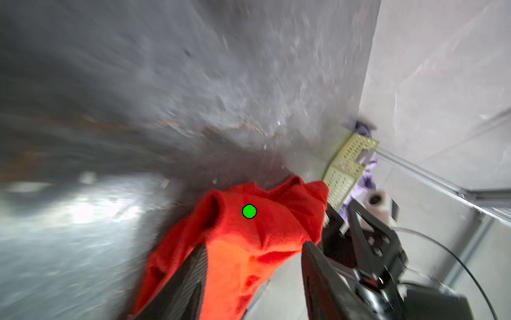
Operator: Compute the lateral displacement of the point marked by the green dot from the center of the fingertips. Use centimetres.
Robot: left: 0.3
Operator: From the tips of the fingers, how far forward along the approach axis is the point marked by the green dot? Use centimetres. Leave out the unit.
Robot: 3.6
